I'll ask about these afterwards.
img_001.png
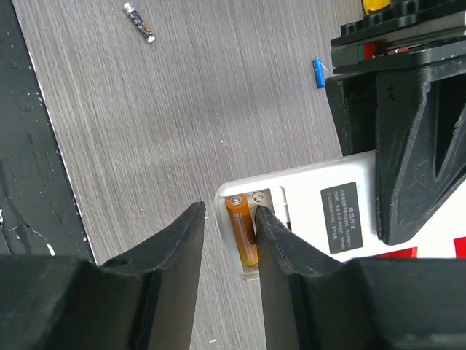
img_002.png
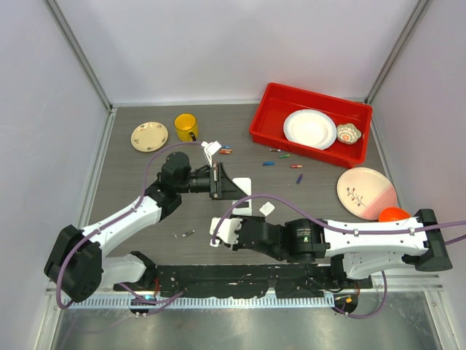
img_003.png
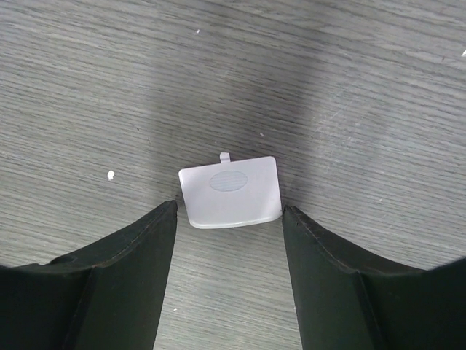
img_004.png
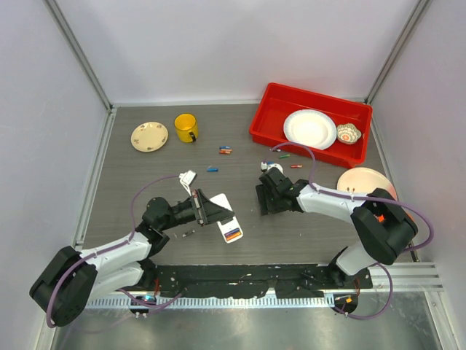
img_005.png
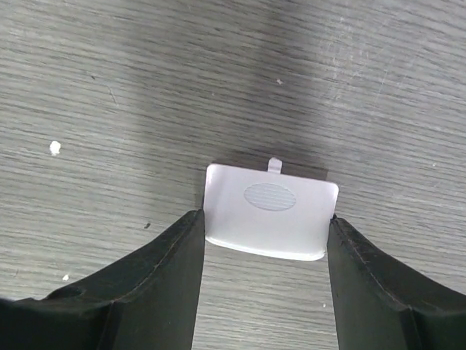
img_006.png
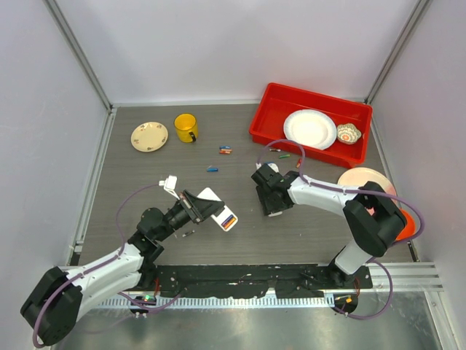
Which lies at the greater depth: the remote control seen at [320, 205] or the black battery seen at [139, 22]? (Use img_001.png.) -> black battery
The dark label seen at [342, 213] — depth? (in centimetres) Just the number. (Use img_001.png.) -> 13.4
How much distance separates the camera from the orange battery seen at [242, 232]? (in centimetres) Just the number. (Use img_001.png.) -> 13.9
